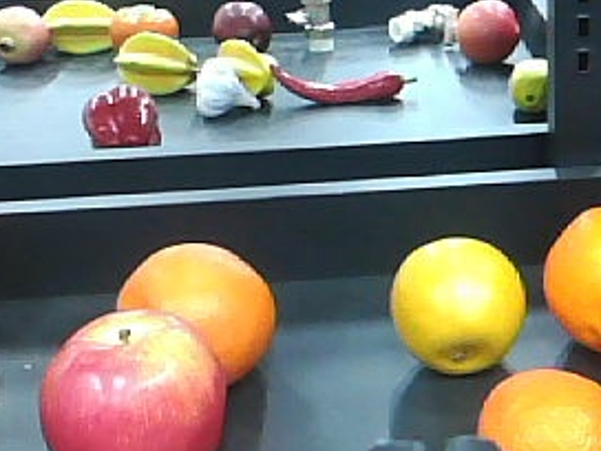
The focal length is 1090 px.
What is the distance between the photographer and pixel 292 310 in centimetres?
78.9

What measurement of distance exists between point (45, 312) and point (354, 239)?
8.91 inches

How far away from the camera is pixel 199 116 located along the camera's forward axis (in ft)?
4.051

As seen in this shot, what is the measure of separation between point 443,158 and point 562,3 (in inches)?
6.89

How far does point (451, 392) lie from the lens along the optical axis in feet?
2.182

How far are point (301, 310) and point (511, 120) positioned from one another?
44.2cm

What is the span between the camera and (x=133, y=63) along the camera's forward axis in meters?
1.300

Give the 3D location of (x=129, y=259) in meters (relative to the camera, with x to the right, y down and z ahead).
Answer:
(-0.124, 0.026, 0.830)

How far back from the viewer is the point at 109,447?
565 mm

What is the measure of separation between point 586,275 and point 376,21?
93.2 centimetres

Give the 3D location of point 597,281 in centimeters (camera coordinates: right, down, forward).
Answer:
(17.7, 3.4, 64.6)

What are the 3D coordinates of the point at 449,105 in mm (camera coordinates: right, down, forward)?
(162, -131, 1201)

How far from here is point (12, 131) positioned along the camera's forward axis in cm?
123.6

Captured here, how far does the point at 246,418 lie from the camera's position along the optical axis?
66.0 cm

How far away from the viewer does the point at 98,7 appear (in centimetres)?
151.0

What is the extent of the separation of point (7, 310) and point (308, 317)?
221mm

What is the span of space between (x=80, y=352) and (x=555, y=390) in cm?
24.4

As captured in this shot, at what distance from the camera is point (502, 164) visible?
90.0 cm
